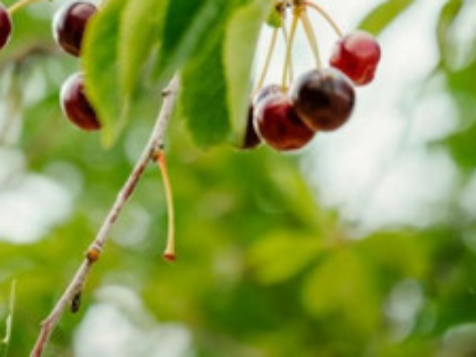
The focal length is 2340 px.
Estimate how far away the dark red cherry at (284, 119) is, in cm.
70.8
